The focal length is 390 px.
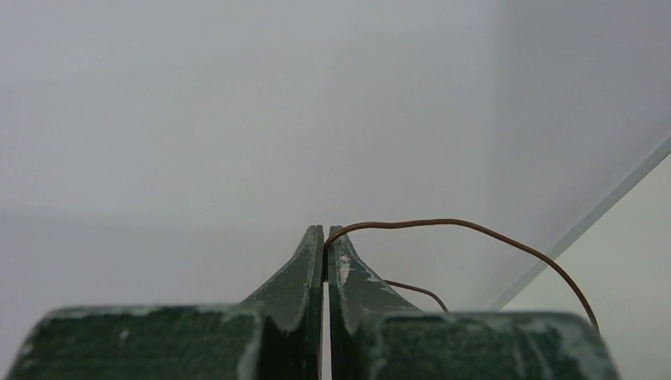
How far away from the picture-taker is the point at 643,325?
526 mm

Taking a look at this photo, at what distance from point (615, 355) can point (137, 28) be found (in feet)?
2.377

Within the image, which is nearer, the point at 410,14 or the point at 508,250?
the point at 410,14

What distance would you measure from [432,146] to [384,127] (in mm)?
83

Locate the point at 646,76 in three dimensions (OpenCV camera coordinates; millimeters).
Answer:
(525, -192, 654)

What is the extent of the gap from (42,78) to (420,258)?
0.553m

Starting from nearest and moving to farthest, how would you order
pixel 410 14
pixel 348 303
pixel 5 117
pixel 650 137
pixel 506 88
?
pixel 348 303
pixel 5 117
pixel 410 14
pixel 506 88
pixel 650 137

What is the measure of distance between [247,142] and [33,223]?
26.7 centimetres

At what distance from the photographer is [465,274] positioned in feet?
2.183

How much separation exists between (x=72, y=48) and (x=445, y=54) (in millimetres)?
458

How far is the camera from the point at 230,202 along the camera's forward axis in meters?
0.515

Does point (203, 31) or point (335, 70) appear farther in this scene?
point (335, 70)

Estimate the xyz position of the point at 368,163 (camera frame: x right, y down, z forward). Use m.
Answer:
(0.047, -0.038, 0.556)

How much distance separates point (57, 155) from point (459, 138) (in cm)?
52.8

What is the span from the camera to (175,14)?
43.6cm

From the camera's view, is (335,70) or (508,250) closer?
(335,70)

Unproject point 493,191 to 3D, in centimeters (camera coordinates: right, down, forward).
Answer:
(25.5, 0.2, 63.1)

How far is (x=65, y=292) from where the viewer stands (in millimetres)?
487

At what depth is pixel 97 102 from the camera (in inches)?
17.26

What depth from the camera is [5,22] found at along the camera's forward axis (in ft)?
1.299

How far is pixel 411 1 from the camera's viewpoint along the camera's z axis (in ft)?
1.661

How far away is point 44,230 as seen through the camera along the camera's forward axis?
46.0 cm

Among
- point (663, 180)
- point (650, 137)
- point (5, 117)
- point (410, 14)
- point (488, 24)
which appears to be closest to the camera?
point (5, 117)
